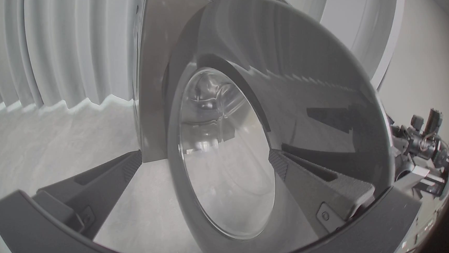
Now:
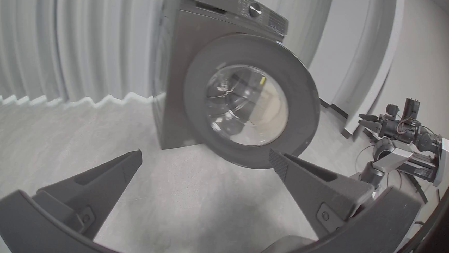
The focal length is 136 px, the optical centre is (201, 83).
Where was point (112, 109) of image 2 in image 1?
[89, 114]
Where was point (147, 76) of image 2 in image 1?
[127, 75]
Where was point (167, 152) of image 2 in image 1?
[150, 165]
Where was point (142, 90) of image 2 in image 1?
[122, 91]
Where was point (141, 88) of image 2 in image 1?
[121, 89]
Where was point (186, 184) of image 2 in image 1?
[173, 203]
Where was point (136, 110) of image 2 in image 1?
[116, 114]
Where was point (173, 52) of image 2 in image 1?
[144, 45]
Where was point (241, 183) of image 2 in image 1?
[236, 197]
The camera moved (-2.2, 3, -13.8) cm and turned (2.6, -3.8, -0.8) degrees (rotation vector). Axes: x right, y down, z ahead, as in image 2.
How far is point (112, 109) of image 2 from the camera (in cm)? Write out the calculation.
Match in image 1: (89, 114)
Lens distortion: too large to triangulate
Depth ~ 89.0 cm
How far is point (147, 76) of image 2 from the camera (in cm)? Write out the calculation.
Match in image 1: (127, 75)
Lens distortion: too large to triangulate
Depth ~ 98.8 cm
